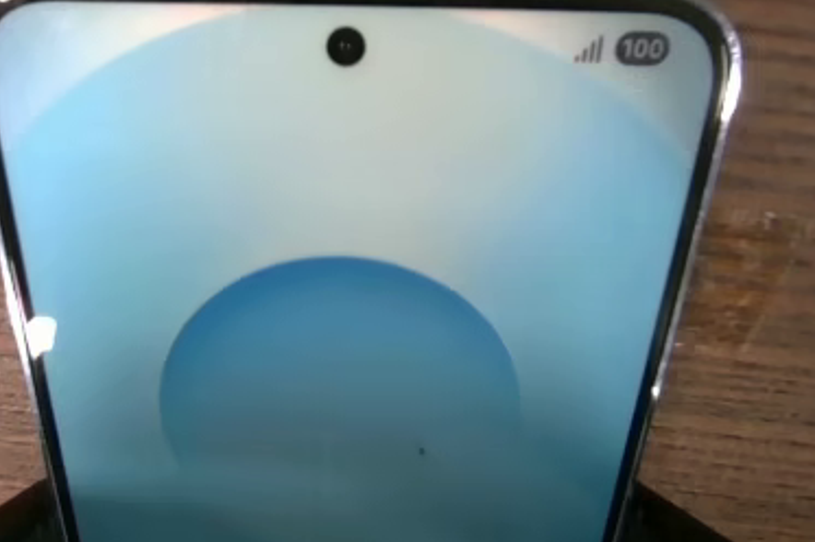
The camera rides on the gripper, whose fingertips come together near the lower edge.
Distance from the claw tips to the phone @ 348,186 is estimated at 5 cm.
